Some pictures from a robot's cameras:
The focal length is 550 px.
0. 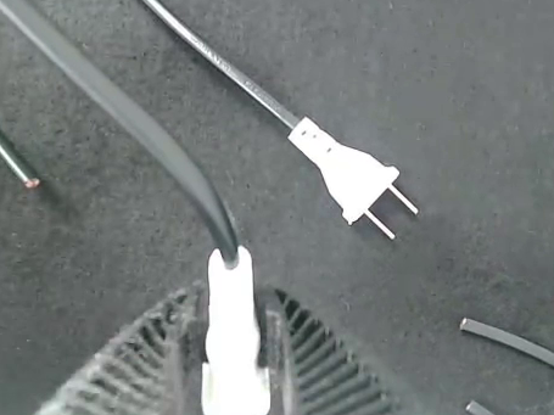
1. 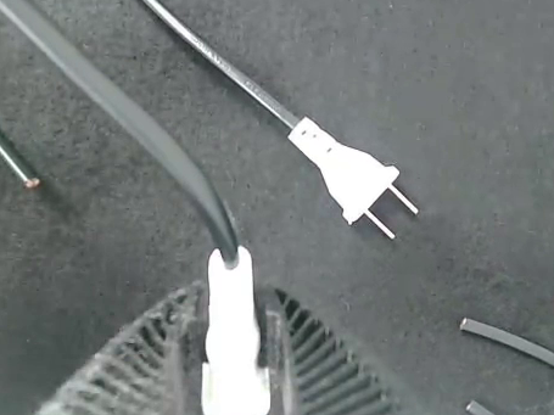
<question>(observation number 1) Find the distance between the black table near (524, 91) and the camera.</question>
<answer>20.6 cm</answer>
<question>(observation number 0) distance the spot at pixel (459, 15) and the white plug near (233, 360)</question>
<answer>16.2 cm</answer>
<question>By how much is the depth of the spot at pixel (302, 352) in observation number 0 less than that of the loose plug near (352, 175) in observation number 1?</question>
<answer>8.9 cm</answer>
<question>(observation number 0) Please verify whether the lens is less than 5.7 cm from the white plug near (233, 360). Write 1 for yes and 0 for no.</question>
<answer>0</answer>
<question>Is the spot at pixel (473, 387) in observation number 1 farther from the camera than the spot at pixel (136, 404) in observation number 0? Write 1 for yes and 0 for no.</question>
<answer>1</answer>
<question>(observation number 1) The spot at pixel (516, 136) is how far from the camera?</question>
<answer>20.4 cm</answer>
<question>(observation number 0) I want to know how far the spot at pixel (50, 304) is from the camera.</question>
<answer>19.4 cm</answer>
